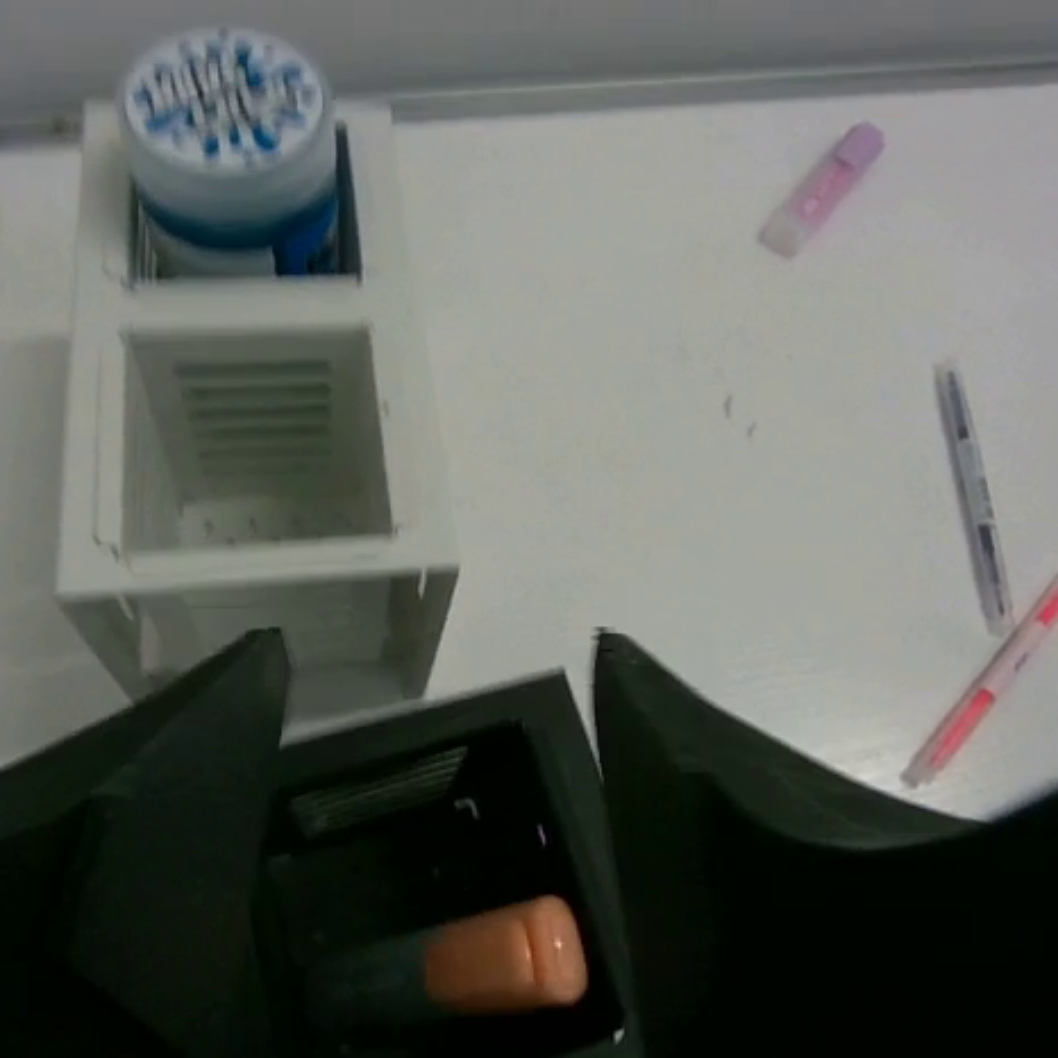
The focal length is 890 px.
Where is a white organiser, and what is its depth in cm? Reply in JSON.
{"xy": [259, 482], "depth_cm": 35.5}
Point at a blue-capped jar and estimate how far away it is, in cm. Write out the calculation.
Pixel: (228, 126)
Endpoints: (128, 152), (334, 152)
Size in the image = 334 - 128 = 206 px
True size ≈ 6.0 cm
Depth = focal length × true size / size in the image = 890 × 6.0 / 206 = 25.9 cm
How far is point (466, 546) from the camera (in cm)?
39.3
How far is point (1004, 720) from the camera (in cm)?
38.4
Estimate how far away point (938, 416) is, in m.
0.455
